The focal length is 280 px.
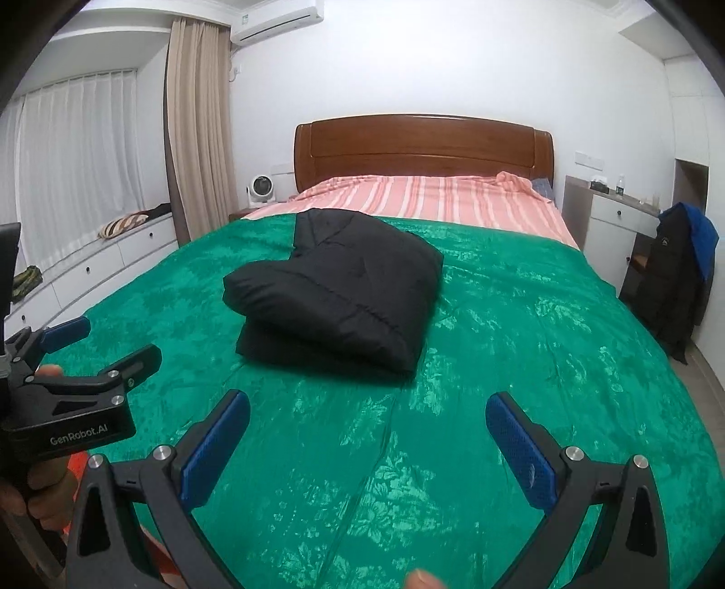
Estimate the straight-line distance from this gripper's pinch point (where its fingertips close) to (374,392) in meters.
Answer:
0.242

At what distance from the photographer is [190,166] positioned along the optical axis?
6.594 ft

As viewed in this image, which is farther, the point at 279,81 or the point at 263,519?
the point at 279,81

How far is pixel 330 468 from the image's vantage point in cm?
26.9

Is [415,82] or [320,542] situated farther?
[415,82]

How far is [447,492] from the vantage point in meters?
0.231

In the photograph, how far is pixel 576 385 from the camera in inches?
12.49

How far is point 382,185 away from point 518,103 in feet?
4.189

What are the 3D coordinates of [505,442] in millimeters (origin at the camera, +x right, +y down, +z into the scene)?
(55, 51, 90)

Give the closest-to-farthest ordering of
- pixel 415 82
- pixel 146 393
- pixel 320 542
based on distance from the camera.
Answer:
pixel 320 542 < pixel 146 393 < pixel 415 82

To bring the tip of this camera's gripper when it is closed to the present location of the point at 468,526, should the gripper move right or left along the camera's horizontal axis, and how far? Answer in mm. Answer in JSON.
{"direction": "right", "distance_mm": 100}

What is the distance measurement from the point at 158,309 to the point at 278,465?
591 millimetres

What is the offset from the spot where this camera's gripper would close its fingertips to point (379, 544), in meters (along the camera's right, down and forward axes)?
(0.013, 0.181, 0.062)

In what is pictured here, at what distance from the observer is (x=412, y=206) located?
144.9 centimetres

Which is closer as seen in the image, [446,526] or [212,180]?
[446,526]

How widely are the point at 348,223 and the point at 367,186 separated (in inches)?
54.41

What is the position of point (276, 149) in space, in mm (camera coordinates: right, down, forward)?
(-817, -1510, 2160)

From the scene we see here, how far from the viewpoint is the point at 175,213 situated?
83.10 inches

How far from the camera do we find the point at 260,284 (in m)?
0.355

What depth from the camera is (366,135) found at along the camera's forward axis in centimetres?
181.1

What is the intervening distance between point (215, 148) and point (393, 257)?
278.5 centimetres

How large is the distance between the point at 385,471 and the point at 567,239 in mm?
1449

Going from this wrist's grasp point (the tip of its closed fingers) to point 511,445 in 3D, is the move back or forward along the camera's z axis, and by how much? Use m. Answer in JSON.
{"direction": "back", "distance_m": 0.045}

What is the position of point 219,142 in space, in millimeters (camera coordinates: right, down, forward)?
(-1466, -1719, 2152)

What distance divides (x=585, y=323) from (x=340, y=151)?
2078mm

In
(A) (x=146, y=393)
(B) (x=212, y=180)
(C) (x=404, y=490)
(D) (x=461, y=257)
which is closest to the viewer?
(C) (x=404, y=490)

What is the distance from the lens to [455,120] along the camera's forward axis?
156.4cm
